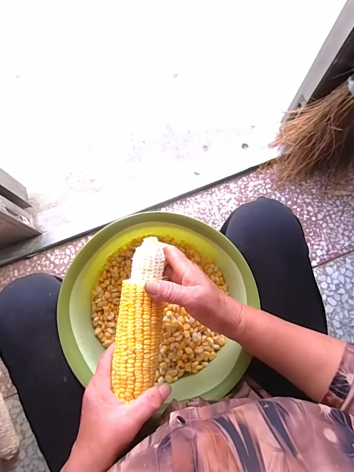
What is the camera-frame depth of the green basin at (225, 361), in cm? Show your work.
Edge pixels: (57, 306), (260, 306)
True span across the line of sight ≈ 29.6 cm
Span in the image = 260 - 57 = 203 px
Focal length ≈ 290 px
Distance = focal length · true span / span in the image = 290 · 29.6 / 203 = 42.3 cm
